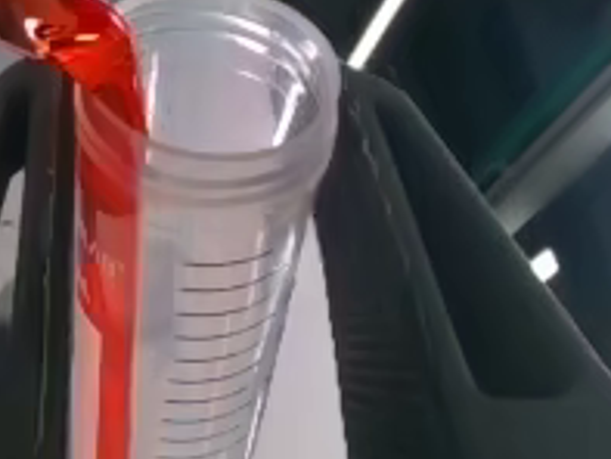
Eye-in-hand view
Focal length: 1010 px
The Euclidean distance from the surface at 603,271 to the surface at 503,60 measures 1.0 m.
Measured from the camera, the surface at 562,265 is 4.8 m away.
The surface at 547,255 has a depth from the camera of 4.8 m.
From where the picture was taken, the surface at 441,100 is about 5.1 m away.
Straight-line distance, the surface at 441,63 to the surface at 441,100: 0.2 m.
